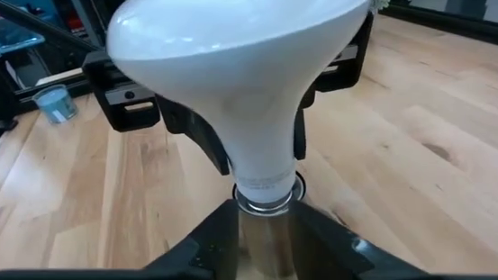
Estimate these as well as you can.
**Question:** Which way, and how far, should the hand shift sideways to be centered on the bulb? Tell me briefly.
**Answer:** About 12 millimeters to the left.

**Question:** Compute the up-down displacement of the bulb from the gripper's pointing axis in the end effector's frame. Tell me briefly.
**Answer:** Approximately 55 millimeters up.

